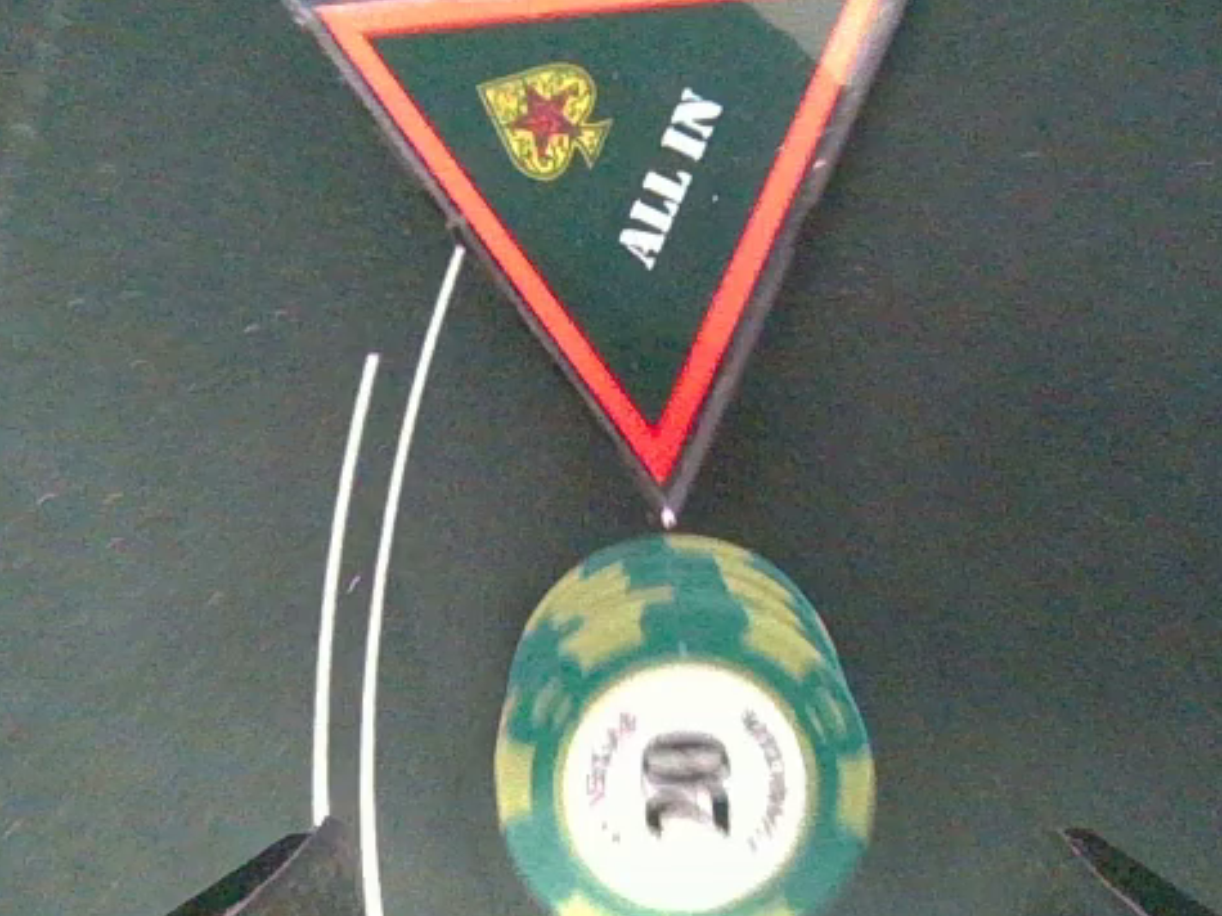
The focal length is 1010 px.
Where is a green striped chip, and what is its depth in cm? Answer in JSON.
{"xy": [680, 752], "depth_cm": 10.5}
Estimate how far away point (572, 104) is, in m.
0.105
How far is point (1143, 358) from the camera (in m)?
0.120
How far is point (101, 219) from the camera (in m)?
0.116
